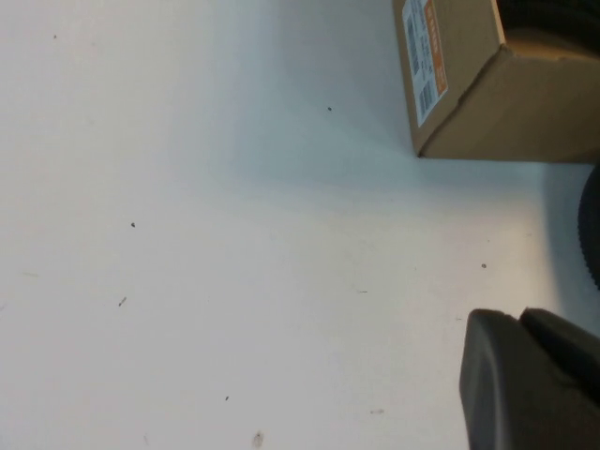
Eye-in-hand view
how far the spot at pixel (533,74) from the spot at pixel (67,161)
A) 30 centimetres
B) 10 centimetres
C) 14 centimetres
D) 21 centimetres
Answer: A
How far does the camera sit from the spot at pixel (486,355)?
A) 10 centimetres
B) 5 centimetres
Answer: A
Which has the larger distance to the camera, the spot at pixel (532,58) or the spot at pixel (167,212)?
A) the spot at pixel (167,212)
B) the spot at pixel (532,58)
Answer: A
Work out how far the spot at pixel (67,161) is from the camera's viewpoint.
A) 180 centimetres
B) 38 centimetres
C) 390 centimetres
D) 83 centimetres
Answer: B
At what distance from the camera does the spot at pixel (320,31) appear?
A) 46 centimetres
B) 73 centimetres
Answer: A
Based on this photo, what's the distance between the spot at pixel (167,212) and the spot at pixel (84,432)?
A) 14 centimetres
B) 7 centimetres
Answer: A
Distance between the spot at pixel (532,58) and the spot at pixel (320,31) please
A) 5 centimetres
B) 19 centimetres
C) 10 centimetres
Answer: B
